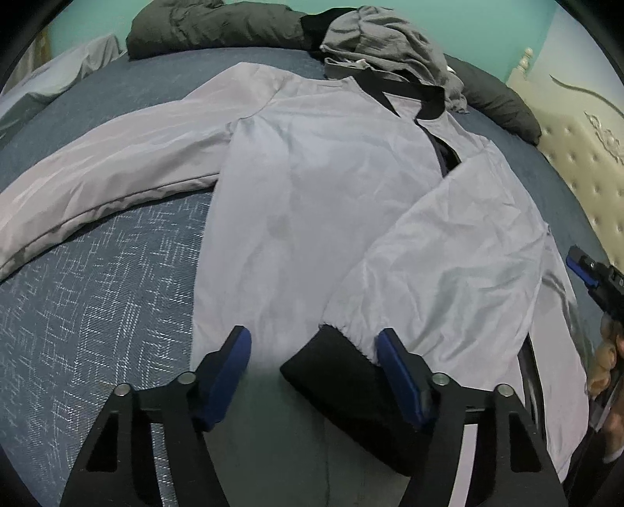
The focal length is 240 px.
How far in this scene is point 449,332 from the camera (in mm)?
125

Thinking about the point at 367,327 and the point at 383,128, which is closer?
the point at 367,327

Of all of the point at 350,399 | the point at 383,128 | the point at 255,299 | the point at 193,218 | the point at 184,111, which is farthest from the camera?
the point at 383,128

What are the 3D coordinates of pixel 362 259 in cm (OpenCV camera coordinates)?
(3.0, -0.2, 14.4)

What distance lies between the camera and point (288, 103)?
21.9 cm

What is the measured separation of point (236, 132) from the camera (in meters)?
0.163

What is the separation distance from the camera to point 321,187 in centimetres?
15.9

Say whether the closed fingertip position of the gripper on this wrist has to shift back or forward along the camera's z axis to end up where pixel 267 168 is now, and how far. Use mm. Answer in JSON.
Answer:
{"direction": "forward", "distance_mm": 22}

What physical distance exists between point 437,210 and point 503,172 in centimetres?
24.8

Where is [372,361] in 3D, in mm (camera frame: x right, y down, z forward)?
(30, 50, 112)

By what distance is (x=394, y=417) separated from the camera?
0.089m

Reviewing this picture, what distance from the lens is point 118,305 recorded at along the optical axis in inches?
3.98

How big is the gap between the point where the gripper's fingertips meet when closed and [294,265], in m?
0.035

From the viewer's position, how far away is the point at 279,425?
0.302 feet

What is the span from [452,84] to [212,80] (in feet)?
2.270

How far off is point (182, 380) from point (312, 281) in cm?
8.4

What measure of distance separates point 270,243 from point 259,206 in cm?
2.7

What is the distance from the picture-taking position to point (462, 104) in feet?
1.798

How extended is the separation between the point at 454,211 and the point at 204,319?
0.217 m

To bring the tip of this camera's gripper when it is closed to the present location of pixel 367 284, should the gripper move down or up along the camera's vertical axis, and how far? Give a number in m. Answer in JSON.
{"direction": "up", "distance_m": 0.022}

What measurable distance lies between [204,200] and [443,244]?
181mm

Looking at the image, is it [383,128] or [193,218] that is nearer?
[193,218]

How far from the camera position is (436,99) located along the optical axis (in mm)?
325

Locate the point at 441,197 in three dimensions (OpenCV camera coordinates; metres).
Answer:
(0.121, -0.062, 0.197)

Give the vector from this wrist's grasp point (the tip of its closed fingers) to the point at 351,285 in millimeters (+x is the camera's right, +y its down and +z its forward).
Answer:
(22, -22, 4)

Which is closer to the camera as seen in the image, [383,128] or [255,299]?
[255,299]

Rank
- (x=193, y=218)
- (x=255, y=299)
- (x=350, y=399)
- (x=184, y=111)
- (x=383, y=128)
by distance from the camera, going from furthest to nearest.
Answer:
(x=383, y=128) → (x=184, y=111) → (x=193, y=218) → (x=255, y=299) → (x=350, y=399)
